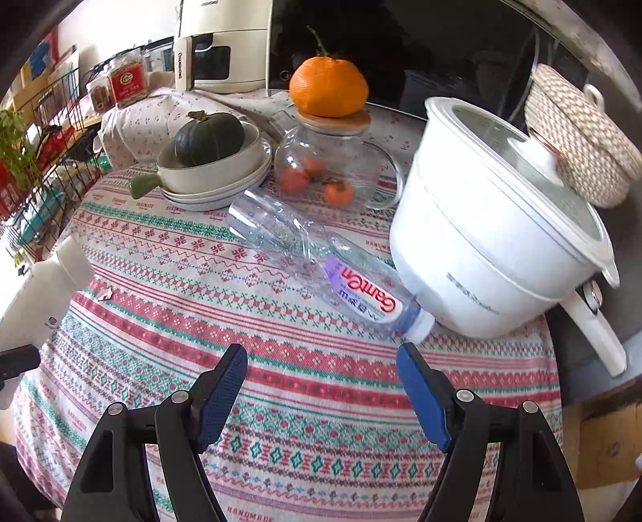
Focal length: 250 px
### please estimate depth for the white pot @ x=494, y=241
5.5 inches

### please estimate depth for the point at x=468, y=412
2.4 inches

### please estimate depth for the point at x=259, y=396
7.6 inches

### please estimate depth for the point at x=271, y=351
8.5 inches

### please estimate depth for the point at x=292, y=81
7.3 inches

